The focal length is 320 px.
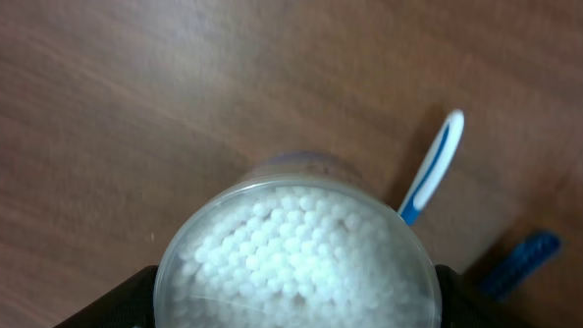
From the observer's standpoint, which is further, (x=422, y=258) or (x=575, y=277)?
(x=575, y=277)

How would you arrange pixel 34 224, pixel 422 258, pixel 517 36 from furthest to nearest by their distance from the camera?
pixel 34 224, pixel 517 36, pixel 422 258

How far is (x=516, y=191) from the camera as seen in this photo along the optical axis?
6.37 inches

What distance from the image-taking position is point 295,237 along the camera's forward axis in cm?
9.0

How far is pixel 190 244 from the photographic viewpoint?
9.0 cm

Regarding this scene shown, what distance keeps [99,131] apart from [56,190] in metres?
0.041

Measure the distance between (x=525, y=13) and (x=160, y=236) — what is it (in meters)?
0.214

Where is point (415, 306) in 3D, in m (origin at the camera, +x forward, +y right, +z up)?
(0.091, 0.036, -0.042)

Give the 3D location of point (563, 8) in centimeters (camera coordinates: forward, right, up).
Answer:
(14.6, 12.8, 7.3)

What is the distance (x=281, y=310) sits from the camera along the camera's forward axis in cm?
9.5

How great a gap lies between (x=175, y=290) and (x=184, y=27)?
12.1 cm

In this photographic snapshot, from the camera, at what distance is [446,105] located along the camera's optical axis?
0.156 meters

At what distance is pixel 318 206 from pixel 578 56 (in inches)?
6.23

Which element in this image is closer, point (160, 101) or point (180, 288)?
point (180, 288)

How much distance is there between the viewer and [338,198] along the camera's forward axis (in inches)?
3.44

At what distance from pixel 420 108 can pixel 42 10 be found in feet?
0.622

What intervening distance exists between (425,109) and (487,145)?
3.7cm

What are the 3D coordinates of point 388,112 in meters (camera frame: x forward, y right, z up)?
(0.158, 0.048, 0.026)

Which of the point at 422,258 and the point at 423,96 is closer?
the point at 422,258

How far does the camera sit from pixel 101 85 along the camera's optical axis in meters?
0.162

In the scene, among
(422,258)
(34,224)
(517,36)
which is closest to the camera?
(422,258)

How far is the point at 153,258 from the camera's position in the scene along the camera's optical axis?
6.93 inches

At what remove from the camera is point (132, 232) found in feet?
0.571
